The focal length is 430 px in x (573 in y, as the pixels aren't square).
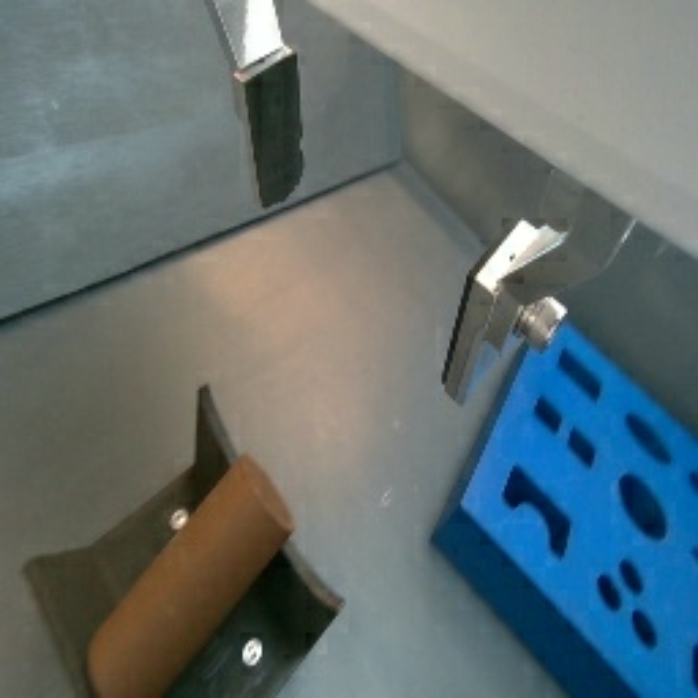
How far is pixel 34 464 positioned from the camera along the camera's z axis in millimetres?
268

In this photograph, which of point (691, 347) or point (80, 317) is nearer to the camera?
point (80, 317)

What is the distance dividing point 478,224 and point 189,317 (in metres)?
0.37

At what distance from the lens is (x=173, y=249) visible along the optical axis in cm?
38.3

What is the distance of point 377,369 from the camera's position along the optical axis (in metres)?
0.40

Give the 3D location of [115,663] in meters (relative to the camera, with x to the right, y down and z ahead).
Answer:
(-0.104, 0.109, 0.194)

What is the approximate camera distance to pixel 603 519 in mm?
322

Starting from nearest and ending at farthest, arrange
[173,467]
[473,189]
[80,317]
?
1. [173,467]
2. [80,317]
3. [473,189]

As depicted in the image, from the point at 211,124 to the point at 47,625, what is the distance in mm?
330

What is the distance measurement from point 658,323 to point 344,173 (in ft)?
1.22

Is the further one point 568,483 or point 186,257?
point 186,257

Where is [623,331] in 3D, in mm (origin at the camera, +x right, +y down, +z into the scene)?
(318, -15, 476)

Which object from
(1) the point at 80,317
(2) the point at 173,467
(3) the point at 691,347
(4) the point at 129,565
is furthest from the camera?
(3) the point at 691,347

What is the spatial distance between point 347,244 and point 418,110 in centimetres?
20.5

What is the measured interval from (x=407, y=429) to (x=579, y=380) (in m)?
0.18

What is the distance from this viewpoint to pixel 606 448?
36.2cm

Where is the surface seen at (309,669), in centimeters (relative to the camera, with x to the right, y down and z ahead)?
(-2.0, 14.8, 25.9)

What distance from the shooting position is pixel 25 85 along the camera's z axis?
308 mm

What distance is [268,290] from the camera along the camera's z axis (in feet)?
1.32

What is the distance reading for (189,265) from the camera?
38.7cm

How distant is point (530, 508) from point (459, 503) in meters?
0.06

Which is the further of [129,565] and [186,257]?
[186,257]

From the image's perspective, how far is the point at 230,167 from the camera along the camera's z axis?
1.374ft
